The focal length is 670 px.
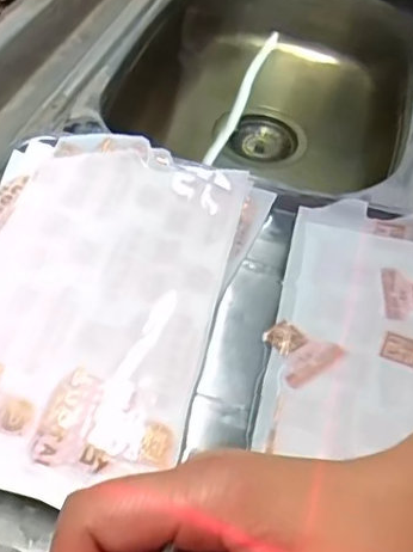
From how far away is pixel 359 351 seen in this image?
44.3 cm

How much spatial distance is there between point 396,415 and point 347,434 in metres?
0.034

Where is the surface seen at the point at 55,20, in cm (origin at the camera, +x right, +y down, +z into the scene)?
(-16.6, -28.0, 71.1)

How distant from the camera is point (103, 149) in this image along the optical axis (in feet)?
1.775

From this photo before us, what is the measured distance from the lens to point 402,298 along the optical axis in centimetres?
48.1

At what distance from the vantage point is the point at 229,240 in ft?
1.645

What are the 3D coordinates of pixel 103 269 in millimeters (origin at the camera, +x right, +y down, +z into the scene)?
(-73, -5, 473)

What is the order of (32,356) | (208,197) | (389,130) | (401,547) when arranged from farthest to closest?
(389,130) > (208,197) > (32,356) > (401,547)

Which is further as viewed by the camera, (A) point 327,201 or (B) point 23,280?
(A) point 327,201

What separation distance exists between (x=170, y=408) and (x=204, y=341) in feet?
0.186

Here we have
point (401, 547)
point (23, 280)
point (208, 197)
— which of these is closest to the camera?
point (401, 547)

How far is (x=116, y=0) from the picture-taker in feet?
2.725

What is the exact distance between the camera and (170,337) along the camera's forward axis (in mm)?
438

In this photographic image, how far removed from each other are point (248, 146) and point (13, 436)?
1.504ft

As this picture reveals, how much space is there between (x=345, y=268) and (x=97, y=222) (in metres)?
0.186

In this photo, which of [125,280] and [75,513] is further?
[125,280]

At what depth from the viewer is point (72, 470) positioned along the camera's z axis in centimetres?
35.7

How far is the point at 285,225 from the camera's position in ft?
1.708

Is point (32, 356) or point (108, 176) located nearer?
point (32, 356)

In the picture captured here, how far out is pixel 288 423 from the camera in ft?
1.328

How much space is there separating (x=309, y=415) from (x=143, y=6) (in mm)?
533

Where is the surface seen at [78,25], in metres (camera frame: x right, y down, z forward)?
(-0.150, -0.293, 0.760)

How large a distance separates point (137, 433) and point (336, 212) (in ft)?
0.773
